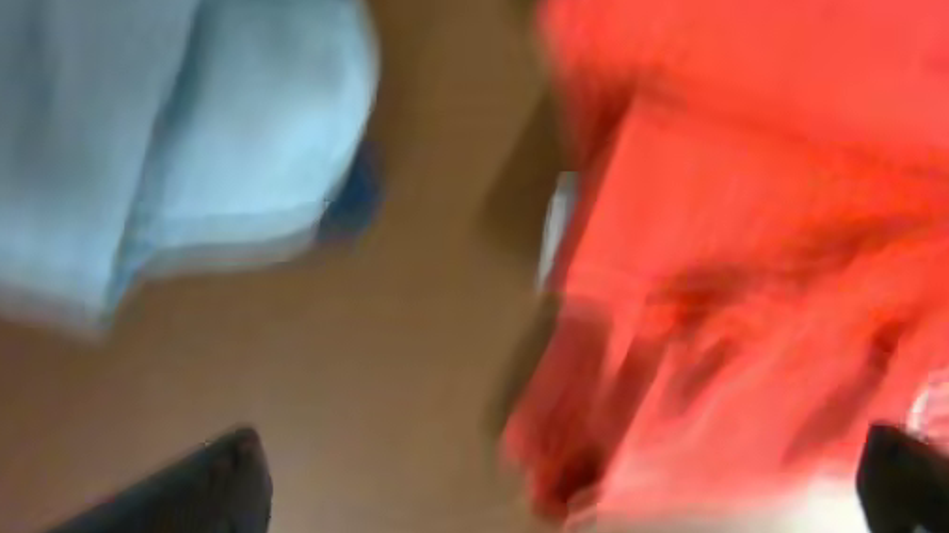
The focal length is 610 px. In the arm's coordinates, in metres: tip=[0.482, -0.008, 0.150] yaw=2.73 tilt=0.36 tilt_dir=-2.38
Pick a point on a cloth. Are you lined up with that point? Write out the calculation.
Cloth: pixel (861, 76)
Spot straight below the gripper: (510, 272)
Gap right in the picture ~ 0.148 m
Gap up in the picture ~ 0.082 m
Picture right, in the arm's axes = (cos(yaw), sin(yaw)) = (cos(2.73), sin(2.73)) = (-0.916, 0.400)
Picture up, in the arm's axes = (-sin(yaw), cos(yaw)) = (-0.400, -0.916)
Move = gap right * picture right + gap up * picture up = 0.148 * (-0.916, 0.400) + 0.082 * (-0.400, -0.916) = (-0.168, -0.016) m
Goal = tip + move = (0.482, -0.008) + (-0.168, -0.016) = (0.314, -0.024) m
Length of the move = sqrt((-0.168)**2 + (-0.016)**2) = 0.169 m
Lined up (within 0.02 m)? 0.169 >= 0.02, so no
